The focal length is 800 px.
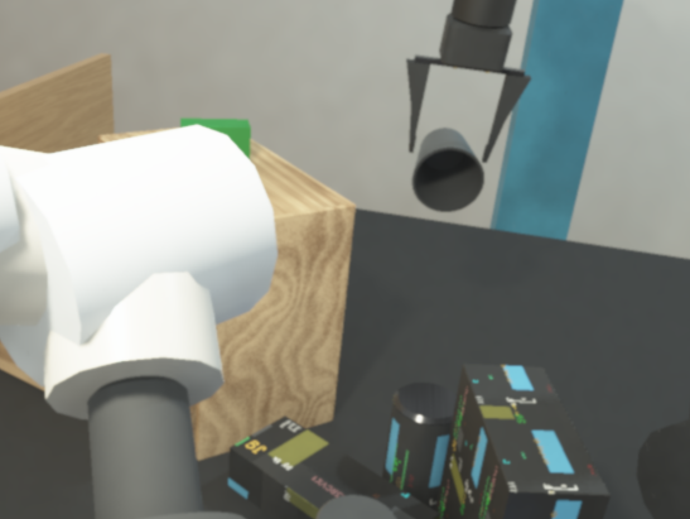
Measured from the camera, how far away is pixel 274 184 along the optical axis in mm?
838

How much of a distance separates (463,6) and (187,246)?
0.59 metres

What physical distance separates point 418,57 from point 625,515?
0.52m

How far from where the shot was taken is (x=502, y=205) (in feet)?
5.60

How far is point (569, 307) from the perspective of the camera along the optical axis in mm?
1227

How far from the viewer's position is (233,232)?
351 millimetres

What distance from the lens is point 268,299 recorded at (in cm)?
78.9

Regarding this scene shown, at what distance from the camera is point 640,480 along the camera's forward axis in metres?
0.68

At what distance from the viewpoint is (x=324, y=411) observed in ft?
2.95

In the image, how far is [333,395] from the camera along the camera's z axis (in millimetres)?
897

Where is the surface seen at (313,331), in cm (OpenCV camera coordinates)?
(-3.3, 7.6, 84.0)

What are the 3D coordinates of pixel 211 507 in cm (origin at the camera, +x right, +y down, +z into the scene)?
(-13.1, 24.2, 76.5)
